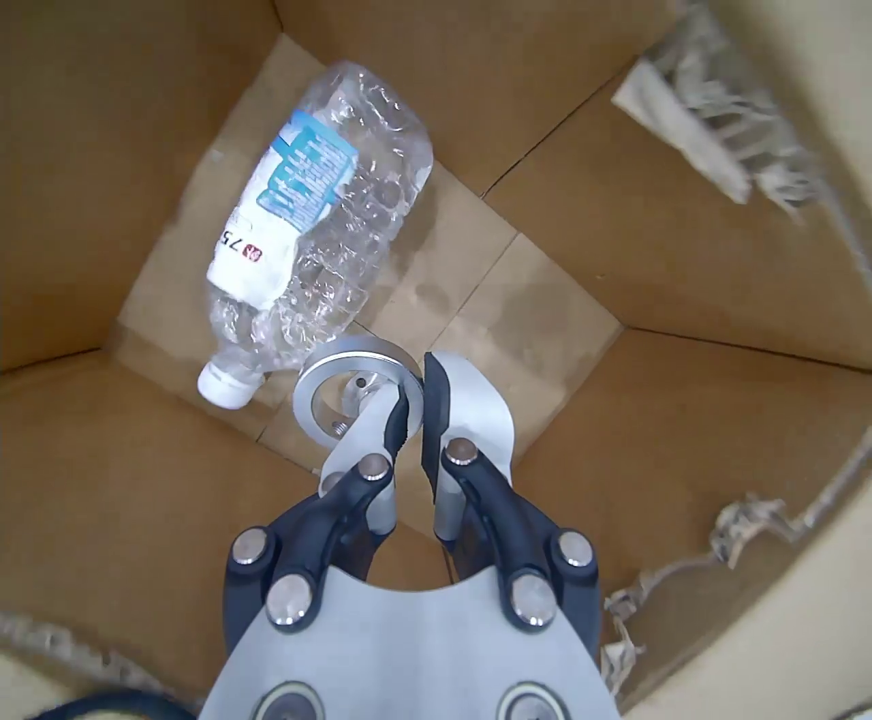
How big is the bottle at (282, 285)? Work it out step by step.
Actual size ≈ 19.0 cm
Opposite edges: (220, 405), (388, 86)
Apparent size = √((388 - 220)² + (405 - 86)²) = 361 px
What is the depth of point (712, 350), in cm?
17.0
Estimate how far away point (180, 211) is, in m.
0.19
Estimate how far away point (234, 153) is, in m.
0.19
